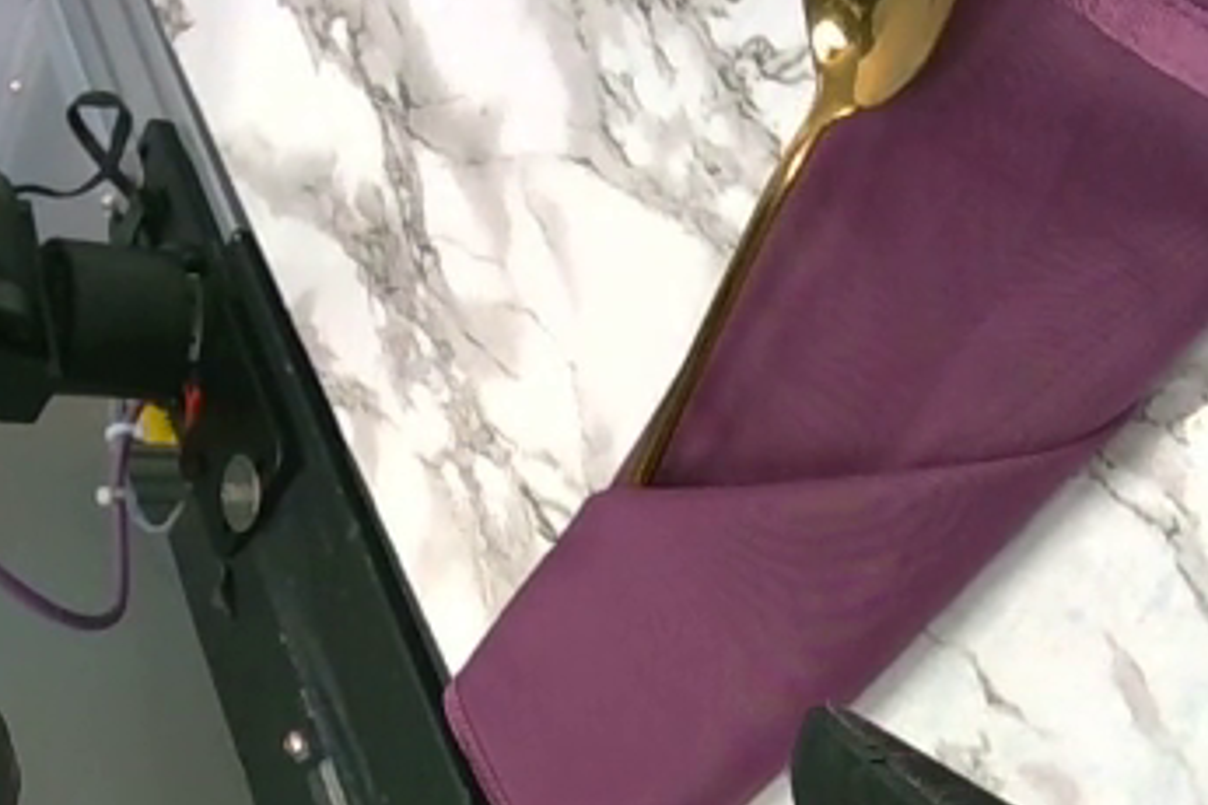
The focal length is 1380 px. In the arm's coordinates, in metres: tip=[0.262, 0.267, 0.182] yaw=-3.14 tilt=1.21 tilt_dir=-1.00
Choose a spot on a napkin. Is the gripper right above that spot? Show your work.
Napkin: pixel (1181, 47)
Spot straight below the gripper: (1182, 680)
Gap right in the picture ≈ 0.021 m
Gap up in the picture ≈ 0.100 m
Picture right, in the arm's axes = (cos(yaw), sin(yaw)) = (cos(-3.14), sin(-3.14)) = (-1.000, -0.002)
Picture up, in the arm's axes = (-sin(yaw), cos(yaw)) = (0.002, -1.000)
Move = gap right × picture right + gap up × picture up = 0.021 × (-1.000, -0.002) + 0.100 × (0.002, -1.000) = (-0.021, -0.100) m
Goal = tip + move = (0.262, 0.267) + (-0.021, -0.100) = (0.241, 0.167) m
Distance to move = √((-0.021)² + (-0.100)²) = 0.102 m
Lined up (within 0.02 m)? 0.102 ≥ 0.02, so no
